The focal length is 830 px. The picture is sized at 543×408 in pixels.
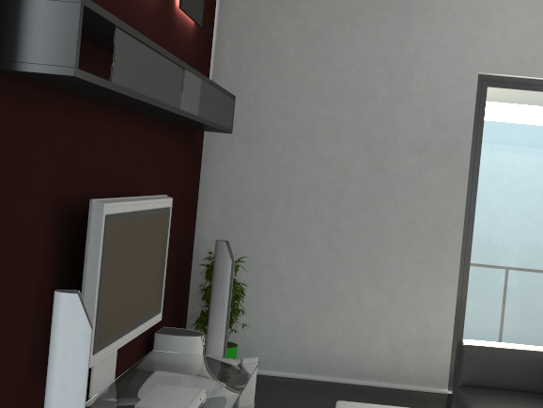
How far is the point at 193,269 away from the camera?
7148mm

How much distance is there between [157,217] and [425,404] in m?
2.84

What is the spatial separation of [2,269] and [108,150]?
131cm

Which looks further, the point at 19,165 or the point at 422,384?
the point at 422,384

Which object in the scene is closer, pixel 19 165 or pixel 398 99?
pixel 19 165

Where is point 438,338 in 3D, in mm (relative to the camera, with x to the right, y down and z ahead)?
(1400, 1133, 6930)

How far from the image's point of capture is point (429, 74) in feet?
22.6

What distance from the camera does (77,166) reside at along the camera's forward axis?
4.13 m

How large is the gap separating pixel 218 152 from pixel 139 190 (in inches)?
74.3

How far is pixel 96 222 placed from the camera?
3964 millimetres

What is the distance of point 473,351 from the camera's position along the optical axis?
18.4 ft

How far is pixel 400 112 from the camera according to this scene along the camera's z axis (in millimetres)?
6917

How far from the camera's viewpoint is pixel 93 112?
4281mm

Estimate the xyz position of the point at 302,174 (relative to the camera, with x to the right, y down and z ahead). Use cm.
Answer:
(26, -25, 702)

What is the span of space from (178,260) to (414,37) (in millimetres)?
2674

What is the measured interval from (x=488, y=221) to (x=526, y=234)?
0.34 m

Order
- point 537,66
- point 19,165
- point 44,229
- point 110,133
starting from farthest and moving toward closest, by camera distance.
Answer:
point 537,66
point 110,133
point 44,229
point 19,165

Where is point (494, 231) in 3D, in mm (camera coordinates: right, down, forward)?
(1893, 236, 6954)

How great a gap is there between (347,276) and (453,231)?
3.18ft

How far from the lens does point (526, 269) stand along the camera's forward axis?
273 inches

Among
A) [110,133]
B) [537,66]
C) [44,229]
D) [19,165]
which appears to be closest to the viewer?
[19,165]

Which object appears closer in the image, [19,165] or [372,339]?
[19,165]

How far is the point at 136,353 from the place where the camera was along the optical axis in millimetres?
5615
